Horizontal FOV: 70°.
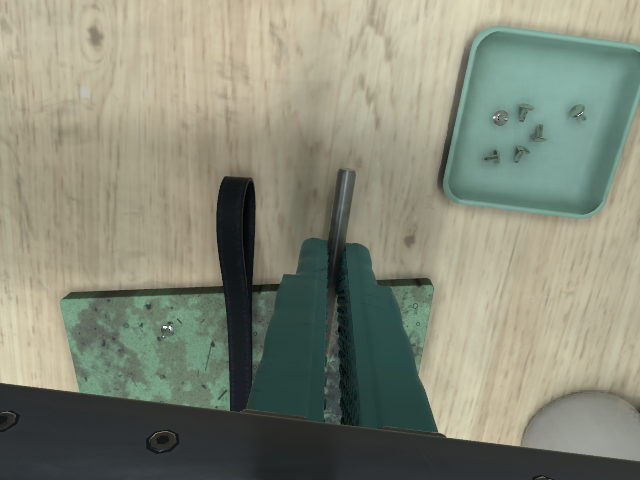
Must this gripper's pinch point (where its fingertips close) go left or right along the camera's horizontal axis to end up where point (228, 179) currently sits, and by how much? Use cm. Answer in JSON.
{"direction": "left", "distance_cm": 5.5}

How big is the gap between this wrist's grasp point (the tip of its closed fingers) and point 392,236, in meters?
0.076

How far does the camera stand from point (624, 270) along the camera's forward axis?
27.6 centimetres

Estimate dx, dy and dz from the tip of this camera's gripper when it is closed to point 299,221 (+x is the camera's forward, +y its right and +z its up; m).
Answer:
(0.063, -0.018, 0.023)

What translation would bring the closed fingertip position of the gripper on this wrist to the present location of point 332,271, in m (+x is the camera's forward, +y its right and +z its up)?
(-0.008, 0.000, -0.002)

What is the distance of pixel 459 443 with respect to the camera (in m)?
0.075

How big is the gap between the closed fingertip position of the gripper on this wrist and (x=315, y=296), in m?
0.064

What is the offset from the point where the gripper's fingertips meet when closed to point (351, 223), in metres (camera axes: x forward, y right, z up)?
(0.063, 0.013, 0.021)

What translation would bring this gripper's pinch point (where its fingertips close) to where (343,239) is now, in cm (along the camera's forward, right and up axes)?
(-1.1, 0.4, 1.2)

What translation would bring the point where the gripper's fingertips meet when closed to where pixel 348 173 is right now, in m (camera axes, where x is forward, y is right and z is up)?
(-0.021, 0.006, 0.039)

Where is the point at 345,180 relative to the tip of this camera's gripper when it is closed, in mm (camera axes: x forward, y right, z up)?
(-20, 5, 36)

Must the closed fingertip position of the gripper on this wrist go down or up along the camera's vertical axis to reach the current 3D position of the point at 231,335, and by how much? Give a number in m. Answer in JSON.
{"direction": "down", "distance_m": 0.047}

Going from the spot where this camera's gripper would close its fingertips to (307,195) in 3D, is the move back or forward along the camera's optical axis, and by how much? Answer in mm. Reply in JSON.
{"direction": "forward", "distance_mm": 58}

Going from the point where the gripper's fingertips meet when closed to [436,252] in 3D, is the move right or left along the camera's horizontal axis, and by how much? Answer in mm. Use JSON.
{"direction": "right", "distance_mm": 65}

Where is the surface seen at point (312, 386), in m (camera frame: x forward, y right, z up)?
(0.103, -0.002, -0.033)

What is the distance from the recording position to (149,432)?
69 millimetres

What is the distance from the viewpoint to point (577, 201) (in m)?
0.257

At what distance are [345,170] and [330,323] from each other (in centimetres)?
7.1
